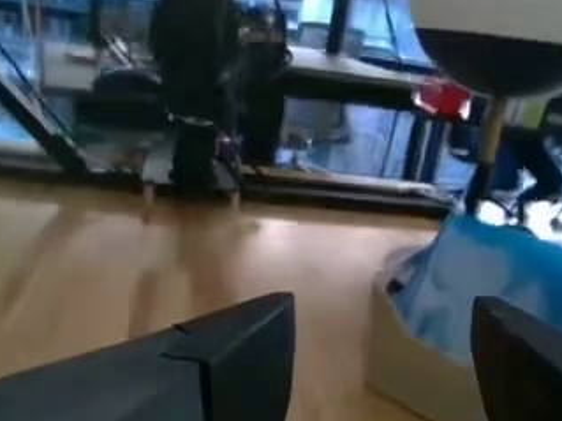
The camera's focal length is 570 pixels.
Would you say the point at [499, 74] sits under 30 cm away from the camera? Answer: Nope
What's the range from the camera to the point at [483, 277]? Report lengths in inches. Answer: 16
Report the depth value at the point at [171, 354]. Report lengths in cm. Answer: 7
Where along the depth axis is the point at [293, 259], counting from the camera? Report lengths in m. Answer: 0.60
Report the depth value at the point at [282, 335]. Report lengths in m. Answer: 0.09
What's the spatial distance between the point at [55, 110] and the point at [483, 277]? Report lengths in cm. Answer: 59
